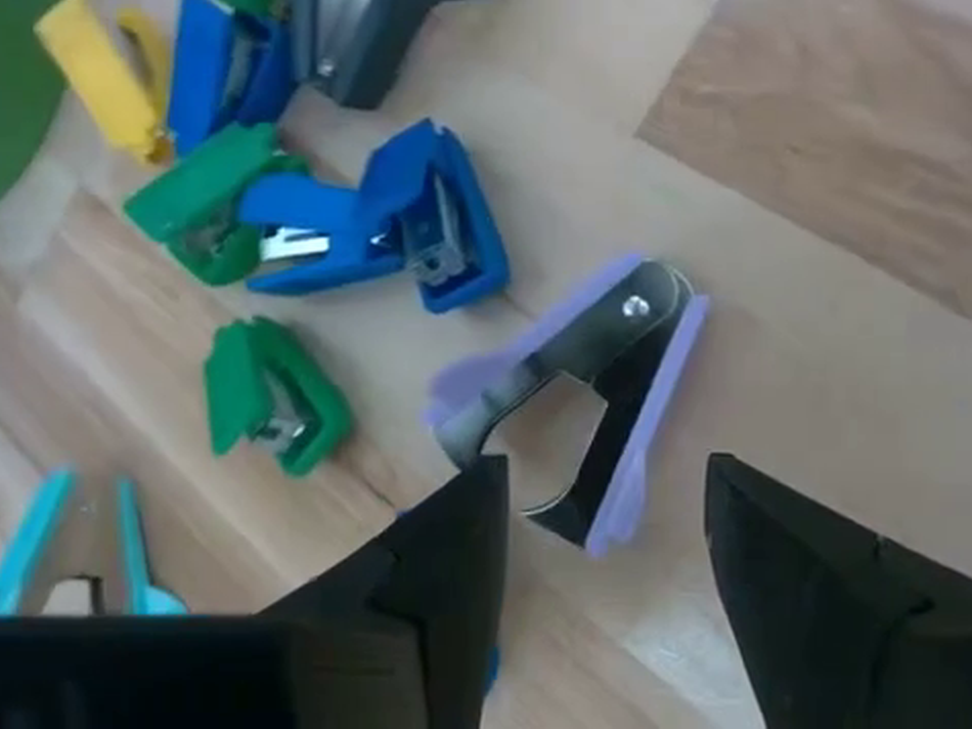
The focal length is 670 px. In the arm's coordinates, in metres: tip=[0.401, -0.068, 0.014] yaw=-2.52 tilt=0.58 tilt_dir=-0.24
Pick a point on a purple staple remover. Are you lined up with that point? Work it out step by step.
Purple staple remover: at (623, 410)
Spot straight below the gripper: (640, 474)
Offset right in the image: about -0.003 m
Offset up in the image: about 0.012 m
Image right, in the arm's axes = (cos(yaw), sin(yaw)) = (cos(-2.52), sin(-2.52)) = (-0.813, -0.582)
Image up, in the arm's axes = (-sin(yaw), cos(yaw)) = (0.582, -0.813)
Move = offset right * image right + offset up * image up = -0.003 * (-0.813, -0.582) + 0.012 * (0.582, -0.813) = (0.009, -0.008) m
New position = tip + move = (0.401, -0.068) + (0.009, -0.008) = (0.410, -0.076) m
Distance to move = sqrt(0.009^2 + (-0.008)^2) = 0.012 m
Lined up (within 0.02 m)? 0.012 < 0.02, so yes
